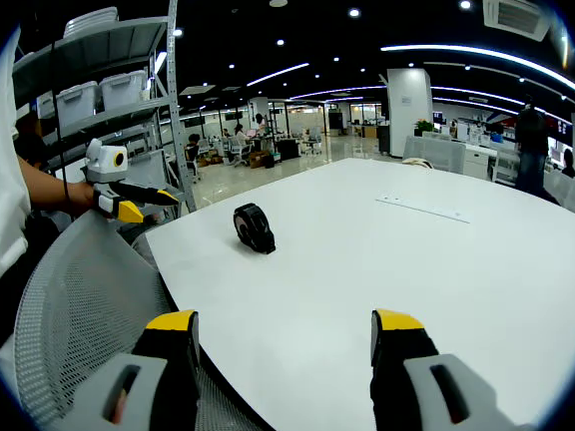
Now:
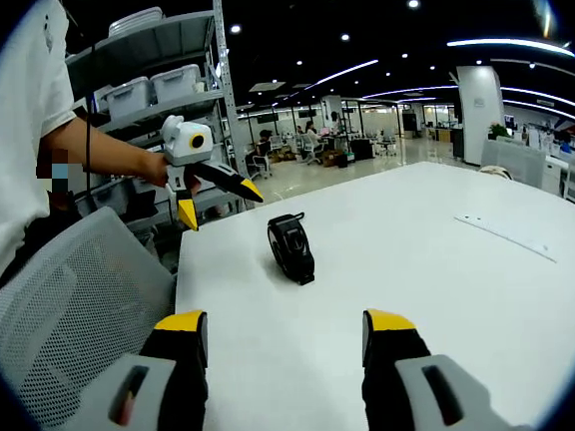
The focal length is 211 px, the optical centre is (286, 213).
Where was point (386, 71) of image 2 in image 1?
[316, 73]
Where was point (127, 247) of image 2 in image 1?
[118, 242]
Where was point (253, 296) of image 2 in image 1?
[232, 267]
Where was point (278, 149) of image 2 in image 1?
[204, 152]
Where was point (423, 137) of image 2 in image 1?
[349, 134]
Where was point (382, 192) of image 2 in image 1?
[314, 185]
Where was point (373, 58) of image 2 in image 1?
[305, 61]
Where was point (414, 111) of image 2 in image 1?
[341, 110]
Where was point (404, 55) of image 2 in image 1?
[336, 58]
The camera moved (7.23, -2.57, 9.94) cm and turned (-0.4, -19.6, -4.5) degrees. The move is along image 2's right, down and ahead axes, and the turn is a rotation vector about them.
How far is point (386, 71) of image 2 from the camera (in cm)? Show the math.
In image 1: (316, 73)
Lens distortion: too large to triangulate
Depth by eye ≈ 432.0 cm
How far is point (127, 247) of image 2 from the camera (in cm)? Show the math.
In image 1: (118, 242)
Lens distortion: too large to triangulate
Depth by eye ≈ 27.0 cm
